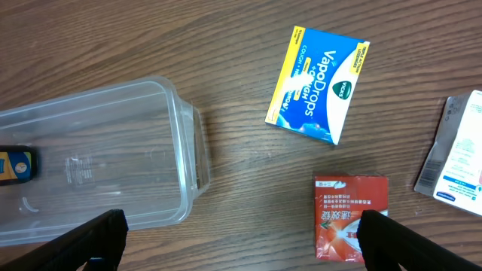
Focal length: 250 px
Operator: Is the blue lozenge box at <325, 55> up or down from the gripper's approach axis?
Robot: up
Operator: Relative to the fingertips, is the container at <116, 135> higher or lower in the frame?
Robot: Higher.
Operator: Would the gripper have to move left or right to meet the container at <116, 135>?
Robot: left
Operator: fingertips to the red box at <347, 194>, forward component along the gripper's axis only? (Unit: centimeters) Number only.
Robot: 13.0
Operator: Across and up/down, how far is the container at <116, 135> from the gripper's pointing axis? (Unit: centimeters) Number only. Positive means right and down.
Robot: (-17.0, +7.0)
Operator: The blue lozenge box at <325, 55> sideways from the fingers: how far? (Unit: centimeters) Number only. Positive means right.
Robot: +9.1
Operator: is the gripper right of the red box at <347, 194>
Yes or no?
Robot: No.
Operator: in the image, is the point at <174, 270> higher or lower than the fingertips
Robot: Lower.
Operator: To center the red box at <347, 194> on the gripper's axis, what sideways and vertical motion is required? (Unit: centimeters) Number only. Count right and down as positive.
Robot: (+11.0, +8.8)
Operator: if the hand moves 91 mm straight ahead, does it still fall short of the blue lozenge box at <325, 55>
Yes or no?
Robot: Yes.
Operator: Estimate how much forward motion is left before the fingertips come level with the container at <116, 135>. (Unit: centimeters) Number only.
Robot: 23.1
